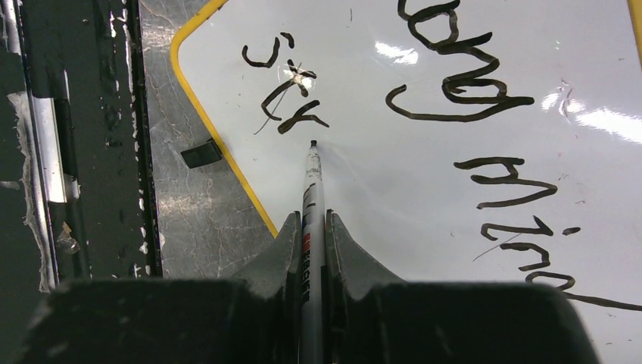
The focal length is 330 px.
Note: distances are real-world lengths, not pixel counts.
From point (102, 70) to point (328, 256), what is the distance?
210mm

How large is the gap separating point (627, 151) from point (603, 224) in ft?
0.115

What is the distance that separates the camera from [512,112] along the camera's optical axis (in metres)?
0.139

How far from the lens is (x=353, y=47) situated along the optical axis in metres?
0.154

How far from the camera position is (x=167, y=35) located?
223 millimetres

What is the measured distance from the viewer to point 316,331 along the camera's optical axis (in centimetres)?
8.9

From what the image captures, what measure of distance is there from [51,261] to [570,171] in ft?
1.021

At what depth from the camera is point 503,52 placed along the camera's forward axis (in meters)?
0.131

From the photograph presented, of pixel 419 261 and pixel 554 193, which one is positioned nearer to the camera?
pixel 554 193

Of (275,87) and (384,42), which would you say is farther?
(275,87)

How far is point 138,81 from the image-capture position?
0.223m

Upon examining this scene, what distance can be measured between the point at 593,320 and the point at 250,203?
220 mm

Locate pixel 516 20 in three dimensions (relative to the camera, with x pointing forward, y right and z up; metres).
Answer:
(0.125, 0.076, 0.063)

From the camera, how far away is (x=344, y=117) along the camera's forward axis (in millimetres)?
173

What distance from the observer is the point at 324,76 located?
6.57 inches

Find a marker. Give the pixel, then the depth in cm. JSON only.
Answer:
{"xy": [312, 190], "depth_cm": 15.6}

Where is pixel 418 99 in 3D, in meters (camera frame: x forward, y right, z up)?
(0.153, 0.046, 0.039)

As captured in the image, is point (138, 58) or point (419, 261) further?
point (138, 58)
